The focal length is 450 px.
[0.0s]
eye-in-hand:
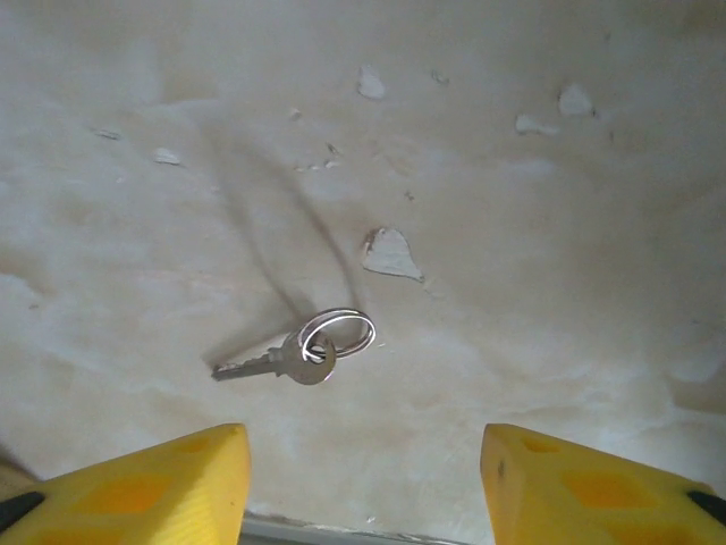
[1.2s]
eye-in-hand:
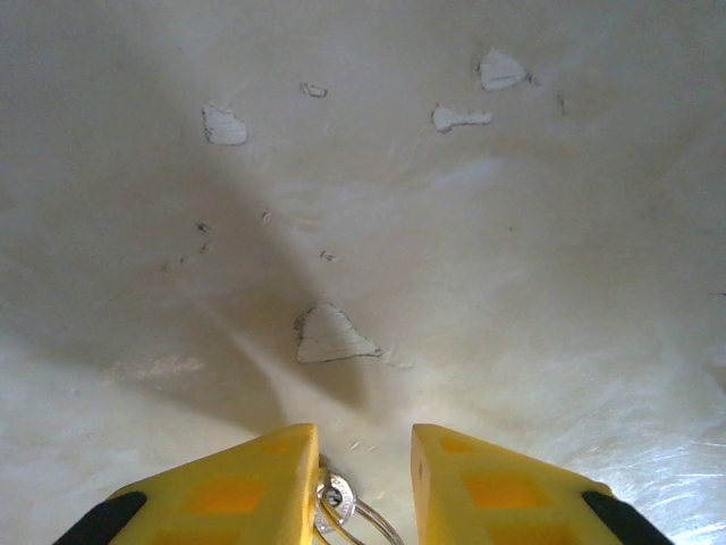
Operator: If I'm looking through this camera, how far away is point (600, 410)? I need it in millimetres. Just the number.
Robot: 101
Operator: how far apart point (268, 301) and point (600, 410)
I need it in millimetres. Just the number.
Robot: 78
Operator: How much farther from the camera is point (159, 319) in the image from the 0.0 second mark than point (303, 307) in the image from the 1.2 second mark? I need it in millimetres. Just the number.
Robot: 46
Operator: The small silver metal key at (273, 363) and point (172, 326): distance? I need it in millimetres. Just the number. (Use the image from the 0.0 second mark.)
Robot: 32
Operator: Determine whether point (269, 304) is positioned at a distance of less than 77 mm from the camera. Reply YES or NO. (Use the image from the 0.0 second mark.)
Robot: NO.
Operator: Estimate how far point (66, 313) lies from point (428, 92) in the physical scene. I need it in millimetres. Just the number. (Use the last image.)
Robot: 76
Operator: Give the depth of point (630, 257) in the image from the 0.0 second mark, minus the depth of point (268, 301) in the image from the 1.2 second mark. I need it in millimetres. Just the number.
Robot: 30
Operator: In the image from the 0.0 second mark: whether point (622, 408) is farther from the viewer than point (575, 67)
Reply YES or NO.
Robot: YES.
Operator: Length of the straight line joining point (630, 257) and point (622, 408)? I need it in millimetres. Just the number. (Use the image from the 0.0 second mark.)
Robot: 47
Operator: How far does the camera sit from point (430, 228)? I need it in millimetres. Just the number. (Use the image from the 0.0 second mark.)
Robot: 116
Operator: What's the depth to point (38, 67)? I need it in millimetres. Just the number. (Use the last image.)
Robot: 69
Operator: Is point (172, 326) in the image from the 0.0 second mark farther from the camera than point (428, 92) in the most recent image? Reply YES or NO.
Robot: YES.
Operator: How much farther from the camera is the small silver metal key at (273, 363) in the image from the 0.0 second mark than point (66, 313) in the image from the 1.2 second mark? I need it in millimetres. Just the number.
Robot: 51
